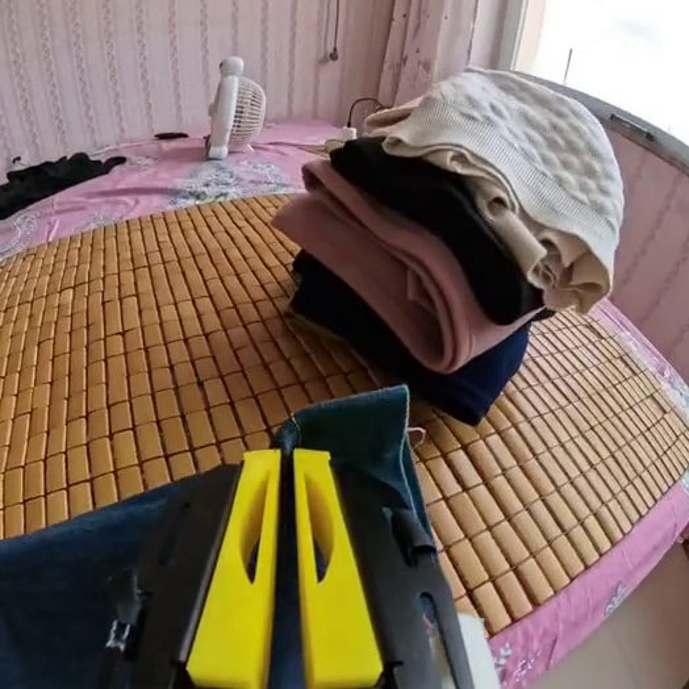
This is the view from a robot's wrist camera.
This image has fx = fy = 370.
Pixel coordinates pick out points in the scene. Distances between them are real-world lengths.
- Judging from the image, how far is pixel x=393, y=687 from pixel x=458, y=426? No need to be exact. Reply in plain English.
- Straight-line distance, pixel x=393, y=687 to pixel x=458, y=426: 31 centimeters.
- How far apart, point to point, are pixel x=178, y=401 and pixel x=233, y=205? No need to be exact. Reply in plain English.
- In the real scene, pixel x=178, y=401 and pixel x=233, y=205 are separated by 49 centimeters, point to point.
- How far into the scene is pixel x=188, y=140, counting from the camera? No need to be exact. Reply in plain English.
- Relative to the camera, pixel x=188, y=140 sits at a depth of 116 centimeters.
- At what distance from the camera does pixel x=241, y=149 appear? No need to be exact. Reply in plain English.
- Pixel x=241, y=149 appears at a camera distance of 101 centimeters.
